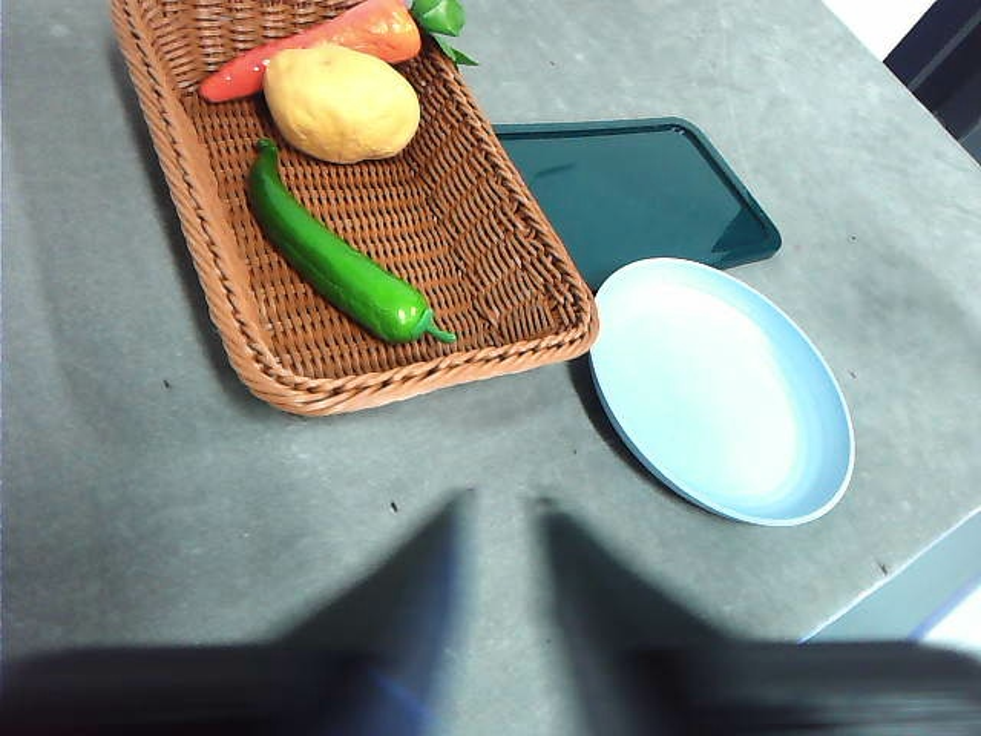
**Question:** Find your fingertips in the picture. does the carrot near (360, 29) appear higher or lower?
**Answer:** higher

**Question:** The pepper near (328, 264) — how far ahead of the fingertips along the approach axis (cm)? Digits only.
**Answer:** 24.0

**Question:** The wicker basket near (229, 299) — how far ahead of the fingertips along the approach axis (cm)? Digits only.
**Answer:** 16.9

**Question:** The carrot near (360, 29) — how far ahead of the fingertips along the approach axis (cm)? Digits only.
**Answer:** 35.4

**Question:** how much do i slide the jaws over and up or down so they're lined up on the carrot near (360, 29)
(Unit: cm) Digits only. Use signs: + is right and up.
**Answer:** -8.5, 11.6

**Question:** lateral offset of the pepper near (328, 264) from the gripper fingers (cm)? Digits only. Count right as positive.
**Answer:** -8.9

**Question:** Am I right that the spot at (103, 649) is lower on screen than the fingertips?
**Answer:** yes

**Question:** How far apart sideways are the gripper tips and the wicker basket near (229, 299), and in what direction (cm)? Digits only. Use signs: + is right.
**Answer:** -11.4

